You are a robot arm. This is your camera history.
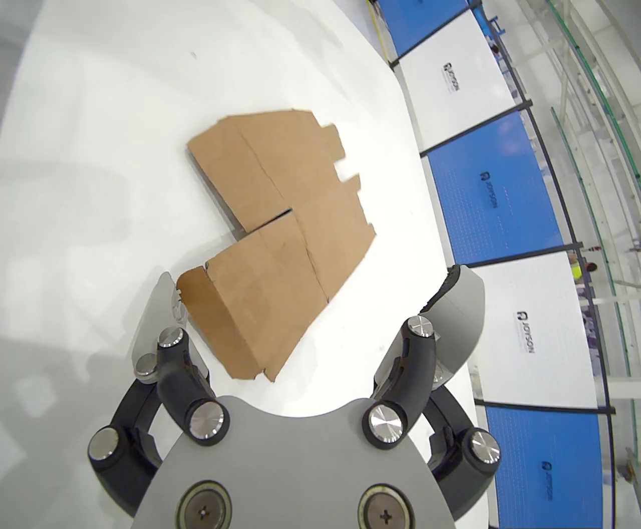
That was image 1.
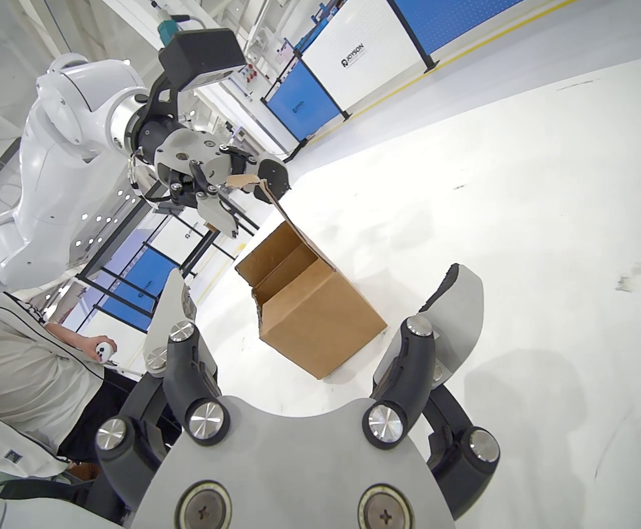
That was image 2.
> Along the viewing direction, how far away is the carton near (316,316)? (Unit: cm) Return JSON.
{"result_cm": 18.6}
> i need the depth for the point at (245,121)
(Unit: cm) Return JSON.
{"result_cm": 373.1}
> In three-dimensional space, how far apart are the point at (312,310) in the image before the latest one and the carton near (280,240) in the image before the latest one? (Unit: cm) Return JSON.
{"result_cm": 6.0}
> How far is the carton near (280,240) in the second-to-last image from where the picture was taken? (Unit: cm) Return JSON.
{"result_cm": 17.4}
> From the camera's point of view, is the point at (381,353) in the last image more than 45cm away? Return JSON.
{"result": false}
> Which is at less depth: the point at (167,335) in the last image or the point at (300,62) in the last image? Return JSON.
{"result": "point at (167,335) in the last image"}
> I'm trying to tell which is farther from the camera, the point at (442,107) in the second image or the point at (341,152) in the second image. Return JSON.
{"result": "point at (341,152) in the second image"}
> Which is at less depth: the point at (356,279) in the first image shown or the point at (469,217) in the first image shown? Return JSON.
{"result": "point at (356,279) in the first image shown"}
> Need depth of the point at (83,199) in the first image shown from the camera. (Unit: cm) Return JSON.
{"result_cm": 11.8}
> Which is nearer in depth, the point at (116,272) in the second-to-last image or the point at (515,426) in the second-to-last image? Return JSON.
{"result": "point at (116,272) in the second-to-last image"}
